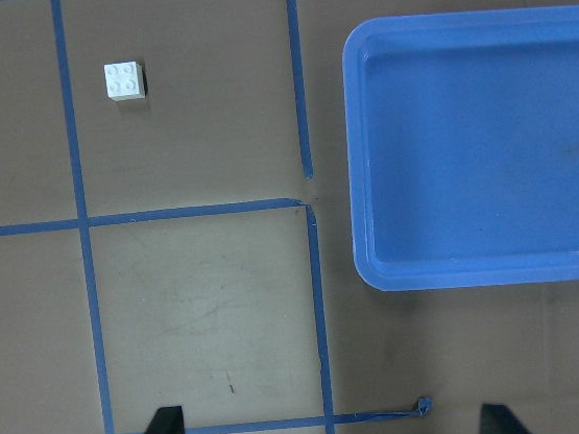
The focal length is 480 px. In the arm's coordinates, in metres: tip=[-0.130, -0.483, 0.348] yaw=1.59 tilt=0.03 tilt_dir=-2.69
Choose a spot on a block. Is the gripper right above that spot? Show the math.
Block: pixel (123, 77)
Going straight down, the gripper lands at: (313, 265)
Gap right in the picture ≈ -0.187 m
Gap up in the picture ≈ 0.193 m
Picture right, in the arm's axes = (cos(yaw), sin(yaw)) = (cos(1.59), sin(1.59)) = (-0.019, 1.000)
Picture up, in the arm's axes = (-sin(yaw), cos(yaw)) = (-1.000, -0.019)
Move = gap right × picture right + gap up × picture up = -0.187 × (-0.019, 1.000) + 0.193 × (-1.000, -0.019) = (-0.189, -0.191) m
Target = tip + move = (-0.130, -0.483) + (-0.189, -0.191) = (-0.319, -0.674) m
Length of the move = √((-0.189)² + (-0.191)²) = 0.269 m
Lined up (within 0.02 m)? 0.269 ≥ 0.02, so no
